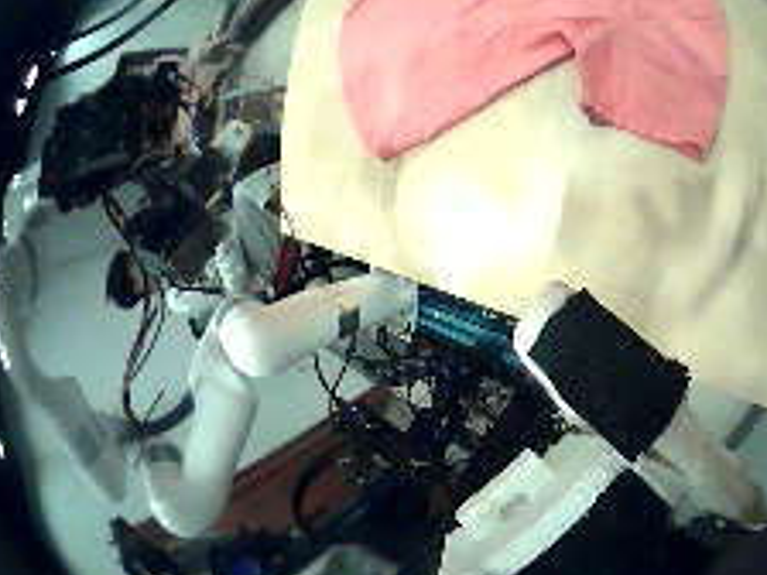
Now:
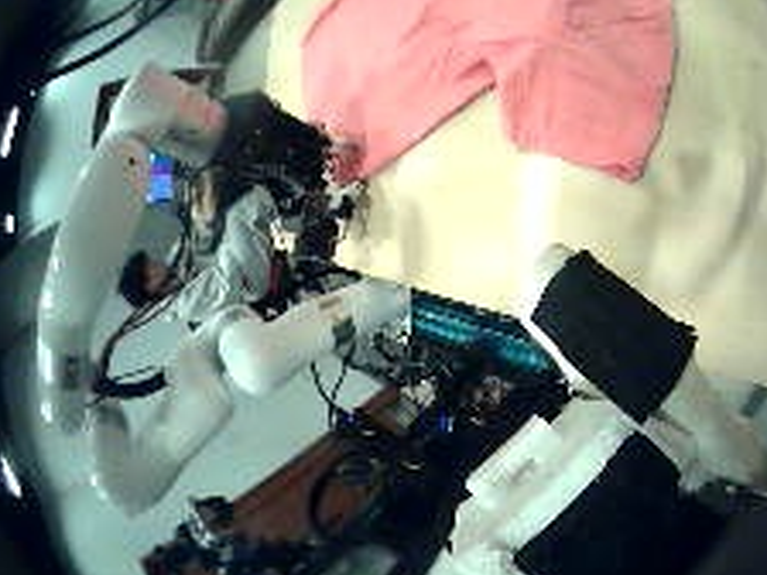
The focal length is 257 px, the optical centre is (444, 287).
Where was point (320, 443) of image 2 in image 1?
[311, 432]
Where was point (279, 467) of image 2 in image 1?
[266, 453]
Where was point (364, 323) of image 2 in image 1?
[368, 317]
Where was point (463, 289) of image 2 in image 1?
[474, 289]
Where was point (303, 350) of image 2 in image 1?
[306, 337]
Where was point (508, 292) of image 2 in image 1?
[522, 293]
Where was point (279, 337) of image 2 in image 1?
[283, 320]
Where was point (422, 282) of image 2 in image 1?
[432, 280]
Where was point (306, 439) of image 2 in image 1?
[298, 426]
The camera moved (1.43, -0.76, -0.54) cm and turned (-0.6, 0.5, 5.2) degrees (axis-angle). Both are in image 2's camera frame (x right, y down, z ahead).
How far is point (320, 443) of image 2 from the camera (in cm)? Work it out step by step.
Same point in image 1: (311, 432)
Lens distortion: too large to triangulate
Estimated depth ≈ 134.6 cm
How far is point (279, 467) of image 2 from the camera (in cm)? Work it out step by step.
Same point in image 1: (266, 453)
Lens distortion: too large to triangulate
Estimated depth ≈ 112.3 cm
